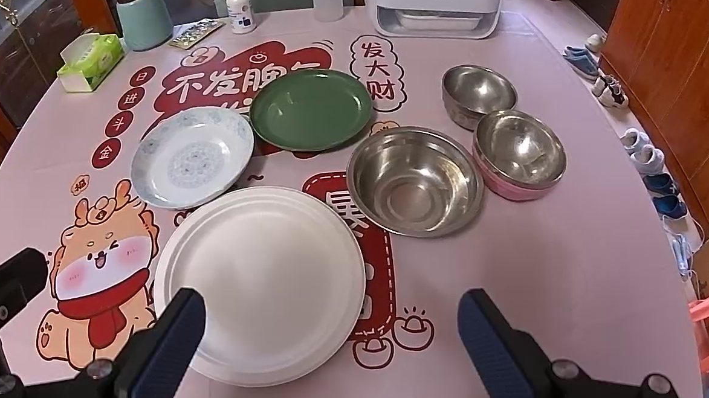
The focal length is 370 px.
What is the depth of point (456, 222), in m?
0.36
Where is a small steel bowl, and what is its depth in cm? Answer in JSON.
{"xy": [479, 93], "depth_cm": 49.8}
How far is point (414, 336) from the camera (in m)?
0.34
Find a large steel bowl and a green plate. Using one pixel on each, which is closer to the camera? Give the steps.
Large steel bowl: pixel (415, 181), depth ≈ 45.4 cm
Green plate: pixel (310, 109), depth ≈ 53.7 cm
Compare the depths: 45.4 < 53.7
Closer: large steel bowl
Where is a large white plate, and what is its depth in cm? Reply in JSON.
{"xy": [264, 284], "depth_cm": 38.4}
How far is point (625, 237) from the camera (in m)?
0.39
